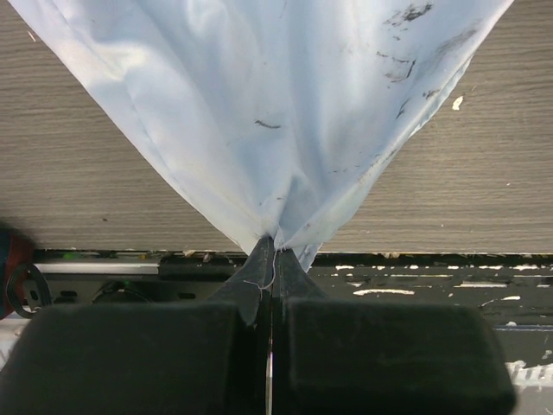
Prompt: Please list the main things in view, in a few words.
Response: Marked light blue cloth, black gripper jaws, grey-brown wood-grain surface, dark scuffed rail.

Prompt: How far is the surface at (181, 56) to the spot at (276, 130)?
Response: The straight-line distance between the surface at (181, 56) and the spot at (276, 130) is 0.079 meters.

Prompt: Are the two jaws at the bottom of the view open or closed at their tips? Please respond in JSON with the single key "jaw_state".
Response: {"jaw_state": "closed"}

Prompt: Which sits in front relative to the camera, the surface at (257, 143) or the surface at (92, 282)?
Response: Between the surface at (257, 143) and the surface at (92, 282), the lens is nearest to the surface at (257, 143).

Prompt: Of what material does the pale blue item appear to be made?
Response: It appears to be made of a smooth, slightly shiny fabric.

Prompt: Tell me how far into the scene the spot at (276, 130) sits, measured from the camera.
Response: In this image, the depth of the spot at (276, 130) is roughly 0.238 meters.

